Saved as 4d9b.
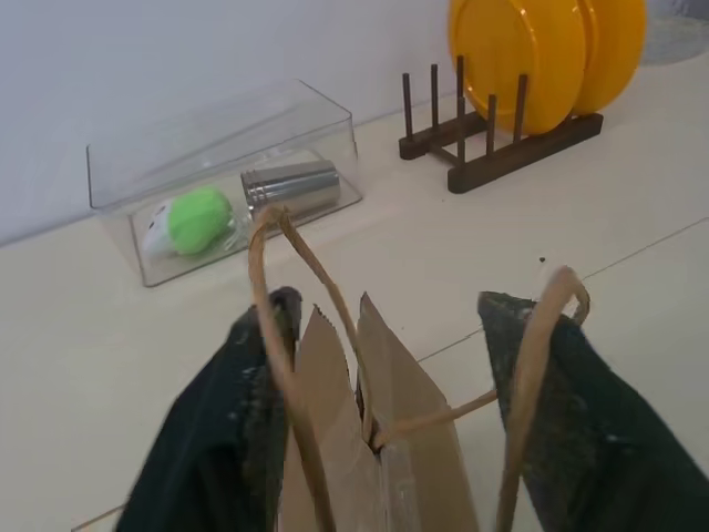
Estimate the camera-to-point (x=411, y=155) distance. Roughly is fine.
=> 527 millimeters
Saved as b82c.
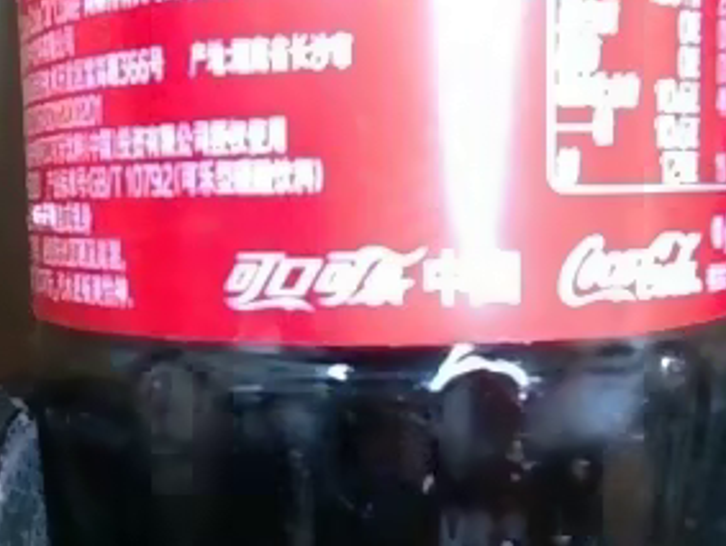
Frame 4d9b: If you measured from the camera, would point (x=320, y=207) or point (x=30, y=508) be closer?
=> point (x=30, y=508)
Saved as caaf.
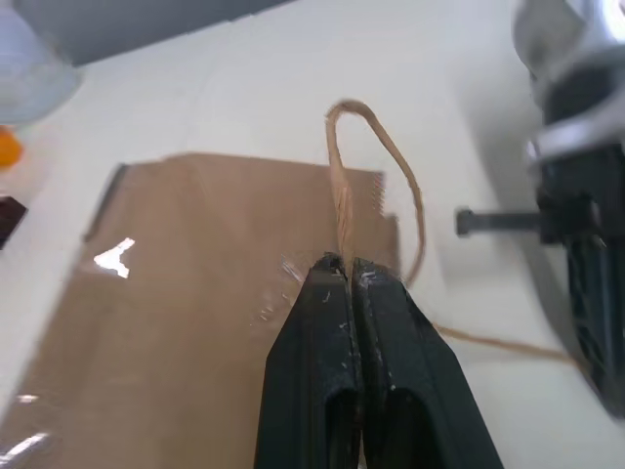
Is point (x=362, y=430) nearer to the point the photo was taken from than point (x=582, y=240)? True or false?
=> true
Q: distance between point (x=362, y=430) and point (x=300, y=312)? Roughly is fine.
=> 22 millimeters
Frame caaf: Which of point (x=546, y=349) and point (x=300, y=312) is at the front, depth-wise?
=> point (x=300, y=312)
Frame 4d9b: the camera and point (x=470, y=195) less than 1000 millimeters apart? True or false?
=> true
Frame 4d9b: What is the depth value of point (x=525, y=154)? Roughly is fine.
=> 474 millimeters
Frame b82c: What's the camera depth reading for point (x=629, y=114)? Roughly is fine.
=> 76 millimeters
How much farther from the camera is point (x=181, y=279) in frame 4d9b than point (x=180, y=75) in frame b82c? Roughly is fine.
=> 350 millimeters
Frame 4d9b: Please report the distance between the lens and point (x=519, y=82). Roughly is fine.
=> 436 millimeters
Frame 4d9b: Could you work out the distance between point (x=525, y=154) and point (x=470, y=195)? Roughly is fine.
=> 82 millimeters
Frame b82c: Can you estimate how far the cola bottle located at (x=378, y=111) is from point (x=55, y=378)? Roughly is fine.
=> 34 millimeters
